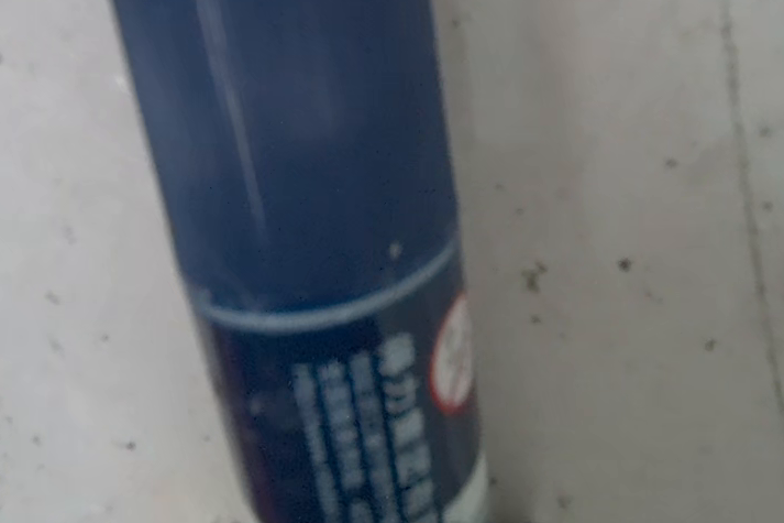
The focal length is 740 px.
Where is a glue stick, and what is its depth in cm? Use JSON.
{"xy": [313, 254], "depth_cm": 5.7}
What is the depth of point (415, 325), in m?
0.062
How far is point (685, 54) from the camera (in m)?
0.074
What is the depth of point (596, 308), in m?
0.085
